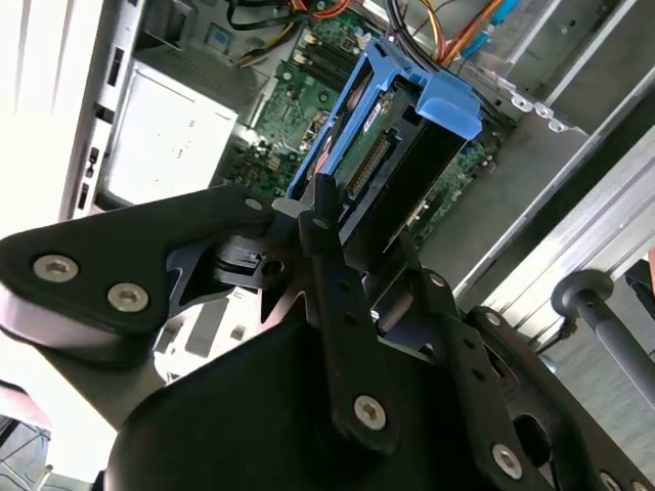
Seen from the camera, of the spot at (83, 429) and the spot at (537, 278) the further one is the spot at (537, 278).
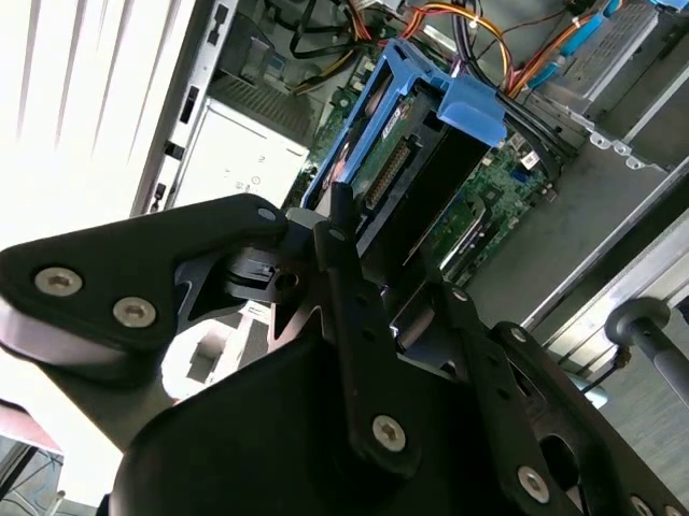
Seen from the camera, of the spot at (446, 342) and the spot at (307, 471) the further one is the spot at (446, 342).
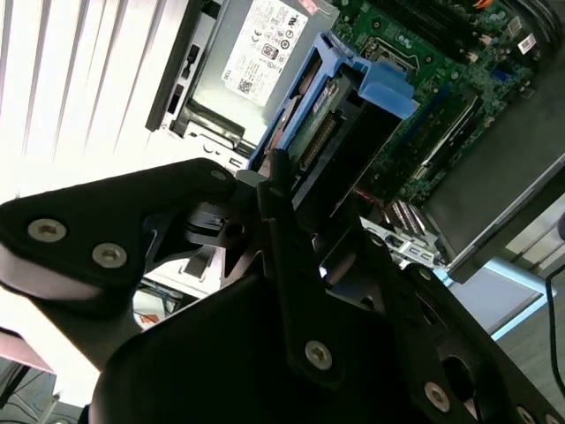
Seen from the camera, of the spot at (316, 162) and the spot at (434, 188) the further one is the spot at (434, 188).
